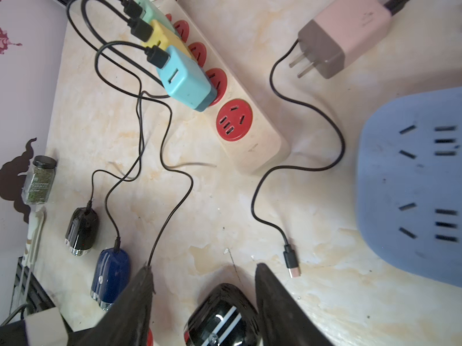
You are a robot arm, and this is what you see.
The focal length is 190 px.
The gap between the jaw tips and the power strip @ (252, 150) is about 106 mm.
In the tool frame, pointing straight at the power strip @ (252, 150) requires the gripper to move up.
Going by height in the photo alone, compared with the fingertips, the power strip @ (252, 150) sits higher.
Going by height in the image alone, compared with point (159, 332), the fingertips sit higher.
